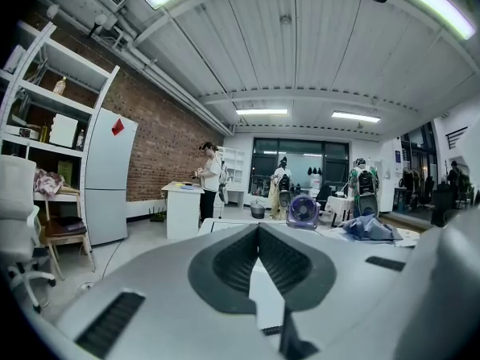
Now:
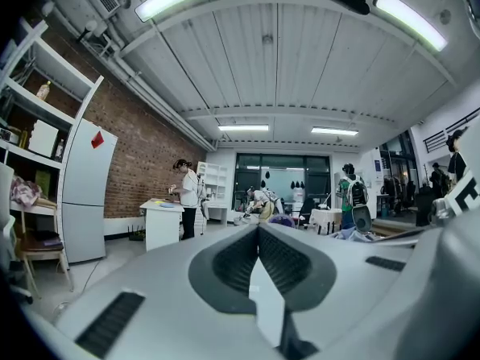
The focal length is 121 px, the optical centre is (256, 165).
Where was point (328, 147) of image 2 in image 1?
[348, 134]
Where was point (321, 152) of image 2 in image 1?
[341, 139]
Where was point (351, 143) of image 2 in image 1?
[372, 131]
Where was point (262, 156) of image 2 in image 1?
[279, 141]
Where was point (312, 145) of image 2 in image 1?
[332, 131]
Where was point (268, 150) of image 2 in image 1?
[286, 134]
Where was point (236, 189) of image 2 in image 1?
[253, 173]
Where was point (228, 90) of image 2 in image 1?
[245, 73]
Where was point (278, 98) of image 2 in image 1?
[297, 81]
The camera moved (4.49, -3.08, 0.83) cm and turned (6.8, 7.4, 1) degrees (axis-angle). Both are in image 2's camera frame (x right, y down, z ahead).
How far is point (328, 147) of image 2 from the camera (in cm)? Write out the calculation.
In image 1: (348, 134)
Lens distortion: too large to triangulate
Depth by eye ≈ 403.7 cm
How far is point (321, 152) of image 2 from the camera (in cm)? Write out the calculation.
In image 1: (341, 139)
Lens distortion: too large to triangulate
Depth by eye ≈ 405.1 cm
